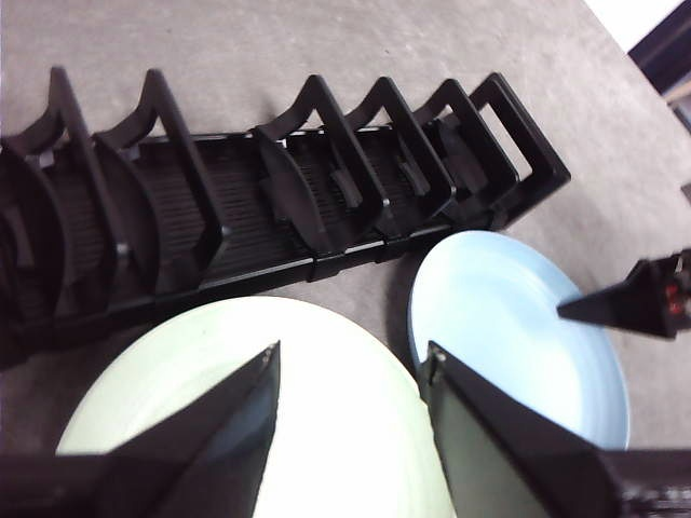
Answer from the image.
Question: how much to move the arm left or right and up or down so it lines up with the green plate at (324, 431)
(Unit: centimetres) Just the number. Count right and up as positive.
Answer: -1.8, -12.3

Question: How far forward until the jaws are level with the green plate at (324, 431)? (Unit: centimetres) Just the number.
Answer: 12.8

Question: How far am I from the rack at (281, 206), measured at the fingertips? (Unit: centimetres) Just the number.
Answer: 22.7

